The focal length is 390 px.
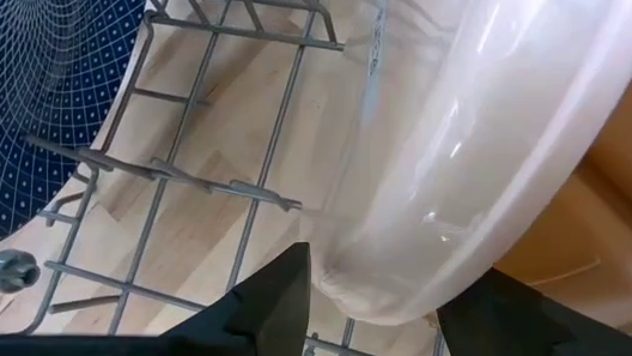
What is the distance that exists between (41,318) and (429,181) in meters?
0.298

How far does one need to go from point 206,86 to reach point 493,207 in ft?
0.799

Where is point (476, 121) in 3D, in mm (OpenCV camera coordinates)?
(27, -9, 64)

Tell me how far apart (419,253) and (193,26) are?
0.263 m

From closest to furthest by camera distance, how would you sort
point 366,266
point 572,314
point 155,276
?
point 572,314 < point 366,266 < point 155,276

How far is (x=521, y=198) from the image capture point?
0.214ft

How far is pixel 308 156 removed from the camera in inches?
9.94

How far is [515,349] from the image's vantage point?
6.0cm

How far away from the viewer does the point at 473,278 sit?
0.075m

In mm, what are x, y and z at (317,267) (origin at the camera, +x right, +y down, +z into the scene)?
(1, 24, 102)

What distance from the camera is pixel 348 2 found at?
0.267 metres

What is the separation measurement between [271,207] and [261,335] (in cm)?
19.2

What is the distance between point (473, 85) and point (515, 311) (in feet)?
0.126

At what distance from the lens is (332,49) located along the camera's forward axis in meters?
0.262

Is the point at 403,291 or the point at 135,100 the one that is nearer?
the point at 403,291

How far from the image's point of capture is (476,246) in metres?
0.070

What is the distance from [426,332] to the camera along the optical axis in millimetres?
222

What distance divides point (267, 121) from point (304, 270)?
18.4cm

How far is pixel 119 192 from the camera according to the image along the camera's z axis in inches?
10.66

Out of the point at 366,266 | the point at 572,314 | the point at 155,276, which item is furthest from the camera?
the point at 155,276

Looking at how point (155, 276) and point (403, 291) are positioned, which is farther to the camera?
point (155, 276)

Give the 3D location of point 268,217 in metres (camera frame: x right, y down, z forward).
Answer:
(-0.030, 0.026, 0.251)
